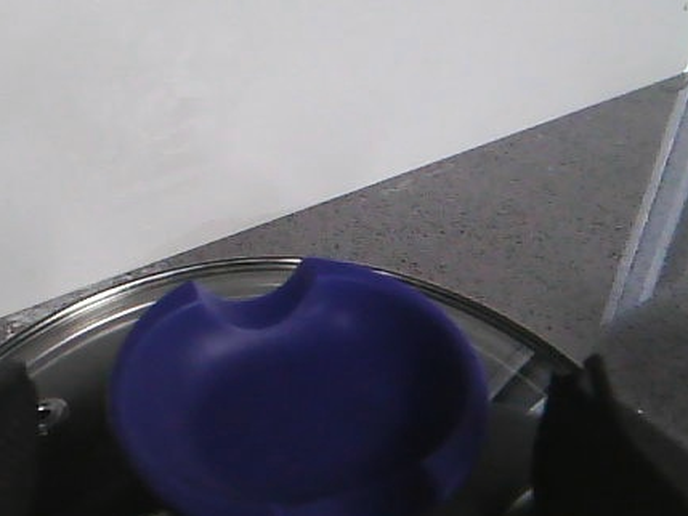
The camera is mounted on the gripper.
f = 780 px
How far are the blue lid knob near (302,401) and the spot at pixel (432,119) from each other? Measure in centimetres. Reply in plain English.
43.5 cm

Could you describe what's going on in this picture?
This is a close-up of a round, metal-rimmed lid with a notched, dark blue piece on top of it. Dark, blurry gripper fingers reach in from the lower left and right. Behind it are a speckled grey surface and a plain white wall.

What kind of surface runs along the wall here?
A grey speckled countertop

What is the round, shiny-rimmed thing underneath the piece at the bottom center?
It looks like a pot lid

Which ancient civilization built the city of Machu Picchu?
The Inca

